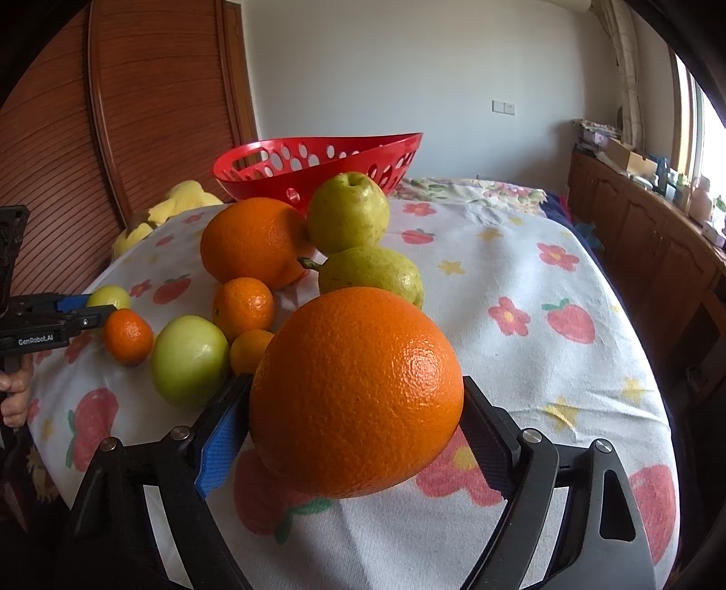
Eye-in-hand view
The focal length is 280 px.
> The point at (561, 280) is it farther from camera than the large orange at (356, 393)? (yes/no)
yes
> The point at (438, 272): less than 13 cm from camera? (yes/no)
no
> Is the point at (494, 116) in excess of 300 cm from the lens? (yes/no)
no
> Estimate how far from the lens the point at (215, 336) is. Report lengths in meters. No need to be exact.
0.14 m
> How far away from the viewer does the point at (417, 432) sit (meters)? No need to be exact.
0.07 m
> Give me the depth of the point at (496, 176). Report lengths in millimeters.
1762 mm
